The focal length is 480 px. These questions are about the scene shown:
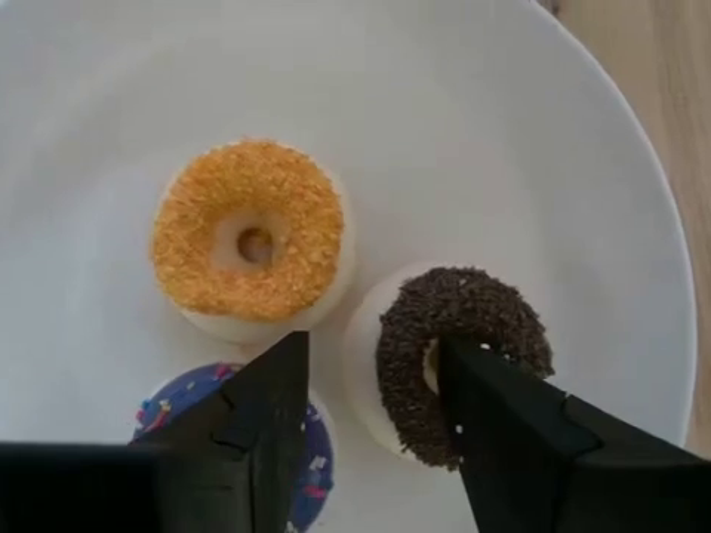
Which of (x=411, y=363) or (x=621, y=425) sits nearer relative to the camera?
(x=621, y=425)

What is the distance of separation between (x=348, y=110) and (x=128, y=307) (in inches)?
3.12

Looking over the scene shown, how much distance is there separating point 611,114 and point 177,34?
0.109m

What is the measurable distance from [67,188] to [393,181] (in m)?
0.087

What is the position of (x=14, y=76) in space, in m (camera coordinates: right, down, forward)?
(-0.082, -0.046, 0.109)

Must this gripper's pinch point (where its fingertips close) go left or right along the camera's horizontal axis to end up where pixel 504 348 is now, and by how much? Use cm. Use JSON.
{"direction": "right", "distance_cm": 3.0}

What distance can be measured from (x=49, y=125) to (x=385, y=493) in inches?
5.12

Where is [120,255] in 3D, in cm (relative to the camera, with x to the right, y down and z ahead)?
(-6.2, -0.3, 12.2)

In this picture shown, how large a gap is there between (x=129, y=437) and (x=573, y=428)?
0.347 ft

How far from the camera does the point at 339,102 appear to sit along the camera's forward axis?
0.131 meters

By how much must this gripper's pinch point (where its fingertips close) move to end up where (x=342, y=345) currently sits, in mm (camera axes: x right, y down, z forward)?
(-6, 0, 13)

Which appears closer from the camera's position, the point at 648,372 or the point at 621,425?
the point at 621,425

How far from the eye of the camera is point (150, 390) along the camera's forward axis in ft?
0.396

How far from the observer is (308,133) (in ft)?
0.428

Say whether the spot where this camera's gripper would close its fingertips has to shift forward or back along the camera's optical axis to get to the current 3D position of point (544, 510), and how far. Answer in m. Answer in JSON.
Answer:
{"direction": "back", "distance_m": 0.047}

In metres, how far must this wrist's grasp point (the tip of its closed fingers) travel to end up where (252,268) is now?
0.033

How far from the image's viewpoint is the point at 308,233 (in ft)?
0.361

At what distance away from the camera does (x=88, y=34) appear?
0.112 meters

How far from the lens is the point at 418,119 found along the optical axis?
0.134 meters

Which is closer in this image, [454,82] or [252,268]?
[252,268]

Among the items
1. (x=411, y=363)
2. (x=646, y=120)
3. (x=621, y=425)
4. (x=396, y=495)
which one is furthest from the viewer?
(x=646, y=120)

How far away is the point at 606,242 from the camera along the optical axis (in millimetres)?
128

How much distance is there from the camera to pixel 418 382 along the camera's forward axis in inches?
4.09

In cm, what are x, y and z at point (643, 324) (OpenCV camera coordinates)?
(7.2, 1.5, 12.5)

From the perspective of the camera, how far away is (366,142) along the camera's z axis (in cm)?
13.3

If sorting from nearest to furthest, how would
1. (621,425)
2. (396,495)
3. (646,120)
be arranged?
(621,425)
(396,495)
(646,120)
